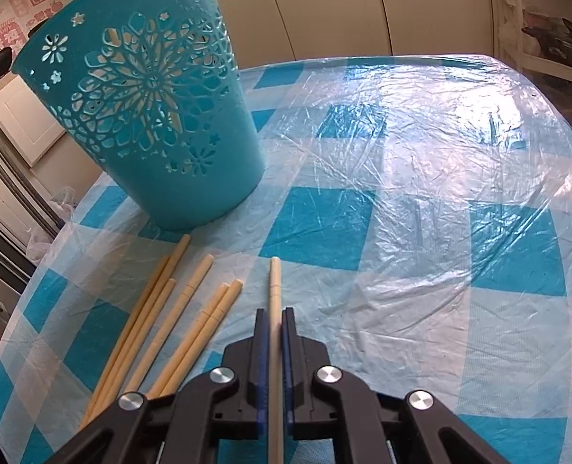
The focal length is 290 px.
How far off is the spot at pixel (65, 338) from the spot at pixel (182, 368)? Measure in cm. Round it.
About 12cm apart.
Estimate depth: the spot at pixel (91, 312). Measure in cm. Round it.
It's 17cm away.
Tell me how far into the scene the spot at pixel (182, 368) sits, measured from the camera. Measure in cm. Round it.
Looks like 12cm.
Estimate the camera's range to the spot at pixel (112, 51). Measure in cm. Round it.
Depth: 9cm.
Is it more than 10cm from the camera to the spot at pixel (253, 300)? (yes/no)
yes
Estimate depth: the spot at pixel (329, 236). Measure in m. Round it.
Close to 0.15m.
